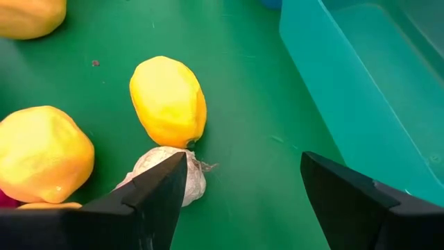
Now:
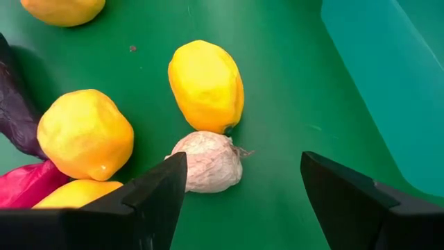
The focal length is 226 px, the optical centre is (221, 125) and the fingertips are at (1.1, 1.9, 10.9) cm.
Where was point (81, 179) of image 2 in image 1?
[32, 203]
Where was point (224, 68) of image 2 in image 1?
[184, 84]
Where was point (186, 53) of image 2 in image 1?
[146, 70]
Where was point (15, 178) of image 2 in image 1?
out of view
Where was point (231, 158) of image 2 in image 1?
[193, 173]
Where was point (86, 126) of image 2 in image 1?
[39, 145]
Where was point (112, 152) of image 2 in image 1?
[69, 172]
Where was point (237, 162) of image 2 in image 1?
[200, 176]
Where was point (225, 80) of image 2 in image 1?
[186, 96]
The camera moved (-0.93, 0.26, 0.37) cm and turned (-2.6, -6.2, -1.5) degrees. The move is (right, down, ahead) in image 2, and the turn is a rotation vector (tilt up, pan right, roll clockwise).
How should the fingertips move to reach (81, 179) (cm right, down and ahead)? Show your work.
In image 1: (32, 203)
Lens distortion: small
Without the rotation = (32, 203) rotated by (2.6, 6.2, 1.5) degrees = (71, 182)
Shift in x = 71 - 81 = -10 px
Pixels from centre = 71 - 221 = -150 px
Depth = (focal length * move right - pixels from centre * move ahead) / shift = (226 * (-0.93) - (-150) * 0.37) / (-10) = (-210.18 - (-55.5)) / (-10) = -154.68 / (-10) = 15.5 cm
Right of the camera = (x - centre x) * depth / focal length = (81 - 221) * 15.5 / 226 = -9.6 cm
Down from the camera = (y - centre y) * depth / focal length = (179 - 125) * 15.5 / 226 = 3.7 cm
From the fingertips = (right, down, depth) - fingertips = (-9.6, 3.7, 15.5) - (1.1, 1.9, 10.9) = (-10.7, 1.8, 4.6) cm
Would the fingertips close on that exact spot? no
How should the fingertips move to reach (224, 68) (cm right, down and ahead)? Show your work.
In image 1: (184, 84)
Lens distortion: small
Without the rotation = (184, 84) rotated by (2.6, 6.2, 1.5) degrees = (210, 73)
Shift in x = 210 - 224 = -14 px
Pixels from centre = 210 - 221 = -11 px
Depth = (focal length * move right - pixels from centre * move ahead) / shift = (226 * (-0.93) - (-11) * 0.37) / (-14) = (-210.18 - (-4.07)) / (-14) = -206.11 / (-14) = 14.7 cm
Right of the camera = (x - centre x) * depth / focal length = (224 - 221) * 14.7 / 226 = 0.2 cm
Down from the camera = (y - centre y) * depth / focal length = (68 - 125) * 14.7 / 226 = -3.7 cm
From the fingertips = (right, down, depth) - fingertips = (0.2, -3.7, 14.7) - (1.1, 1.9, 10.9) = (-0.9, -5.6, 3.8) cm
Would the fingertips close on that exact spot? no
